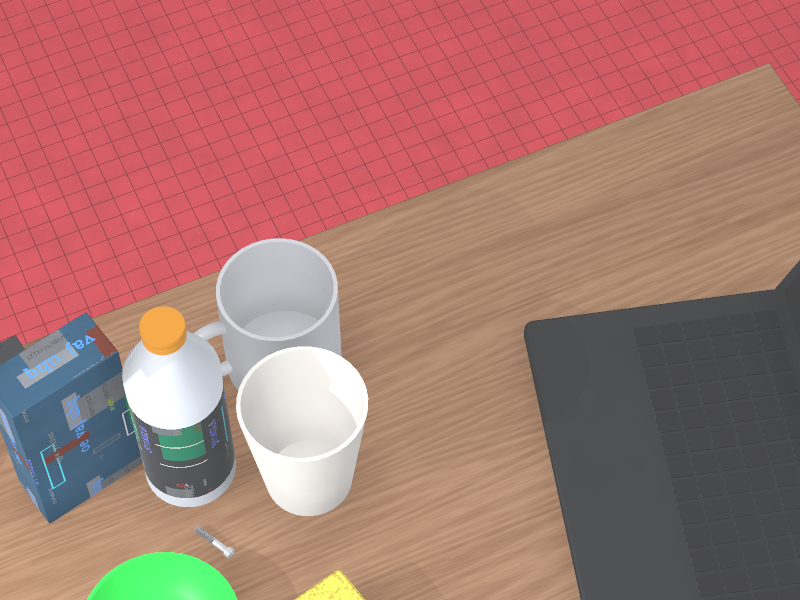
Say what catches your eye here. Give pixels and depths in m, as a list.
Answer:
- laptop [677, 444]: 1.448 m
- mug [274, 304]: 1.513 m

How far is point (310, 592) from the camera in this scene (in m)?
1.36

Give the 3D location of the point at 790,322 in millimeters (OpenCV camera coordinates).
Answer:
(299, 17, 1500)

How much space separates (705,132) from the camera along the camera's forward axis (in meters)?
1.62

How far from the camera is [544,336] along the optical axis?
1.50 meters

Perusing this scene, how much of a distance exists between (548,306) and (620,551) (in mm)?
219

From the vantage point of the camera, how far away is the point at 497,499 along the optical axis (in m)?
1.44

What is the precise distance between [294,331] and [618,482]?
27.7cm

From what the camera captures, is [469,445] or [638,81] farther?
[638,81]

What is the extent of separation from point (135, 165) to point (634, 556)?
1.32 metres

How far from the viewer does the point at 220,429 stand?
1373 millimetres

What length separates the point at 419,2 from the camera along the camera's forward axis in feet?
8.89

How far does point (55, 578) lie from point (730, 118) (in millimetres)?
666

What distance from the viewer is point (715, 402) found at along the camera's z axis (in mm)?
1467

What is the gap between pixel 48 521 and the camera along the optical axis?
1.43 metres

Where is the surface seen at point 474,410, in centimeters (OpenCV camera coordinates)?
(5.6, 8.3, 147.9)

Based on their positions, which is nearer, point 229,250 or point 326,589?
point 326,589

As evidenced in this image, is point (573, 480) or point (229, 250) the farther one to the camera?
point (229, 250)
